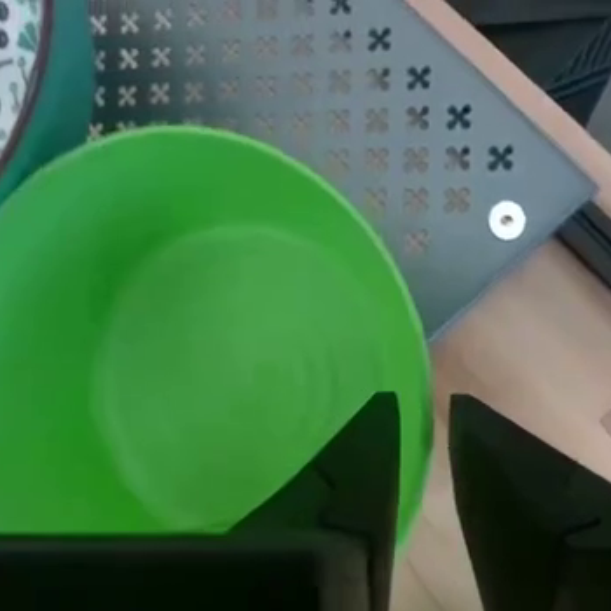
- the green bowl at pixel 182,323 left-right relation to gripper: Left.
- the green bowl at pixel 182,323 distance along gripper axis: 0.050 m.
